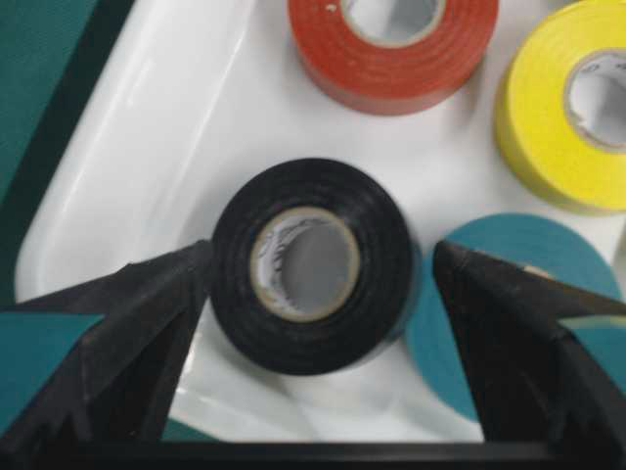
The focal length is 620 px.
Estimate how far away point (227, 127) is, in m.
0.232
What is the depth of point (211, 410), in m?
0.192
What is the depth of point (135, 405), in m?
0.129
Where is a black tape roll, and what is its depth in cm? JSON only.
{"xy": [329, 343], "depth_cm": 18.6}
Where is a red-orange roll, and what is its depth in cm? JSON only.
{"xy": [370, 75], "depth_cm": 21.3}
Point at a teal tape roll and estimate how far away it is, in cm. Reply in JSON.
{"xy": [520, 239], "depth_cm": 20.2}
